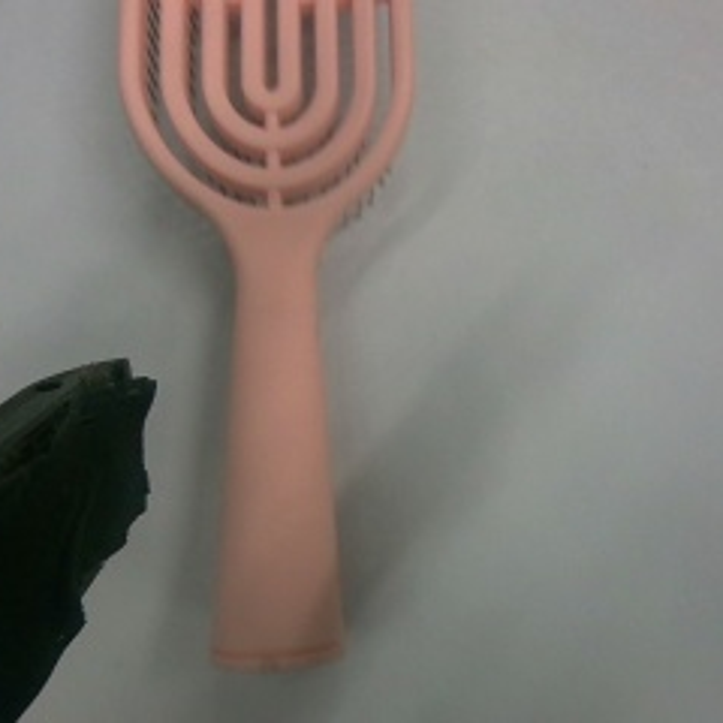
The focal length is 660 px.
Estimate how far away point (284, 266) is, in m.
0.164
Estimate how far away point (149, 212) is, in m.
0.188
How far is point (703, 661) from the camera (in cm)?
18.3
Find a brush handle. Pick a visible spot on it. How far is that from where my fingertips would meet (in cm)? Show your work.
Where the fingertips would meet: pixel (456, 405), depth: about 11.4 cm
Brush handle: pixel (278, 613), depth: about 14.1 cm
Forward = object depth - fingertip depth = 14.1 - 11.4 = 2.7 cm
Right of the fingertips: about -3.6 cm
Down from the fingertips: about 4.7 cm
Distance = sqrt(forward^2 + right^2 + down^2) = sqrt(2.7^2 + (-3.6)^2 + 4.7^2) = 6.5 cm
